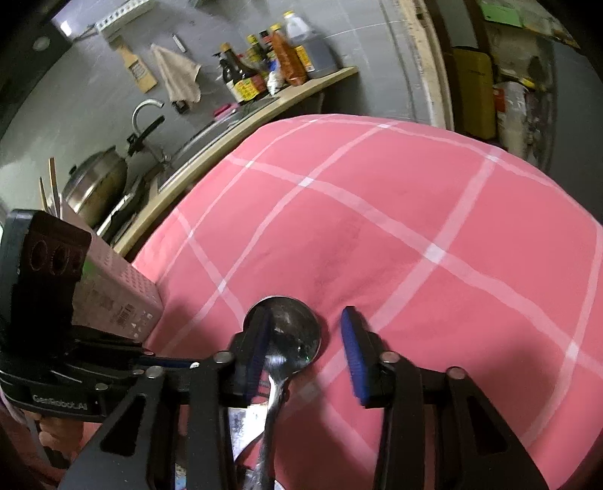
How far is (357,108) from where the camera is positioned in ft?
2.12

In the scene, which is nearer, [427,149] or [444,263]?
[444,263]

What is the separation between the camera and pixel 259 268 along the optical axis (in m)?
0.15

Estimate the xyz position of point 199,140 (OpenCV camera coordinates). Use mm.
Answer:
(-403, -444, 752)

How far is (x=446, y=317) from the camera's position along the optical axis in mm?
85

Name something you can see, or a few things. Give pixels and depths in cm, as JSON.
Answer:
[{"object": "spoon", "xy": [290, 332], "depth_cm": 11.2}, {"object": "pale pink perforated box", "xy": [121, 294], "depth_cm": 16.6}, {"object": "pink checked cloth", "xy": [415, 226], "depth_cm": 11.4}]

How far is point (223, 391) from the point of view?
62mm

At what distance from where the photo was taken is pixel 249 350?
8.3 centimetres

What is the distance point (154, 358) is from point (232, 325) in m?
0.06

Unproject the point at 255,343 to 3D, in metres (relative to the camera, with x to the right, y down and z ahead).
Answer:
(-0.019, 0.037, 0.088)

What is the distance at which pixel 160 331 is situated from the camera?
18.2cm

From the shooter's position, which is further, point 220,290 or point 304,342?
point 220,290

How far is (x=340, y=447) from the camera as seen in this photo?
0.243 ft

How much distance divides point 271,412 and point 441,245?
0.401 feet

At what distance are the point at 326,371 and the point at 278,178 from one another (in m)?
0.16

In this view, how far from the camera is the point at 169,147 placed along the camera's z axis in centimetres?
79.2

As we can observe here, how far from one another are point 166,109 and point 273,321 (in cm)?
101.8

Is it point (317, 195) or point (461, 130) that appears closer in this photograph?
point (317, 195)
